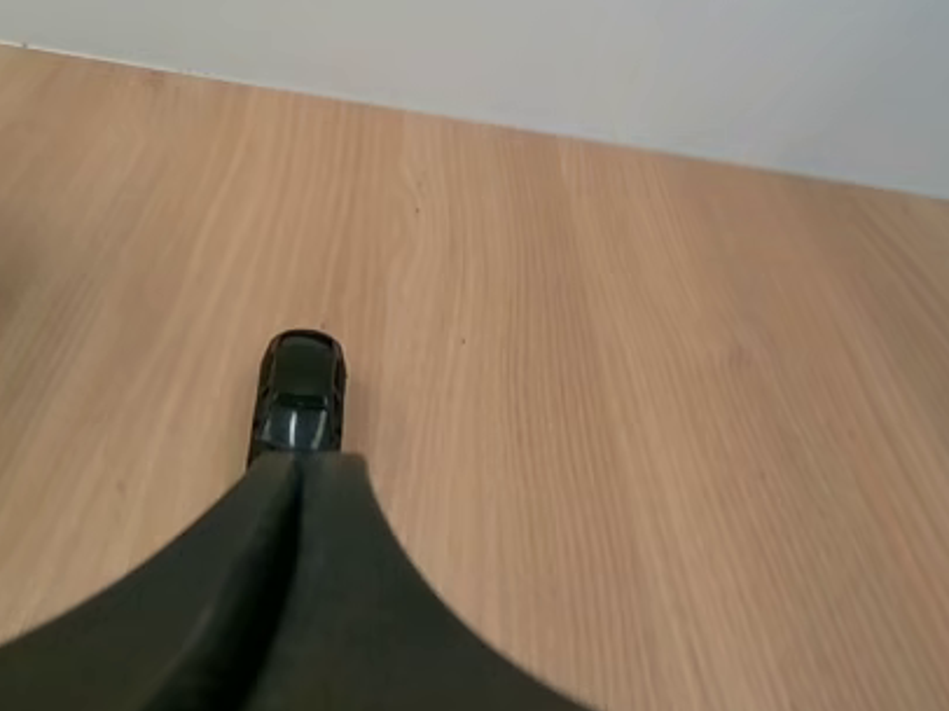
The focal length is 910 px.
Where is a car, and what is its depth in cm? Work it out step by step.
Location: (300, 389)
Edge pixels: (258, 395), (344, 402)
Span in the image = sqrt((344 - 258)^2 + (402 - 395)^2) = 86 px
Physical span: about 2.6 cm
Depth = focal length * physical span / span in the image = 910 * 2.6 / 86 = 27.5 cm
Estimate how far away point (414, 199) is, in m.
0.41
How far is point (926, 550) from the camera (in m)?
0.29
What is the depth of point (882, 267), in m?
0.44
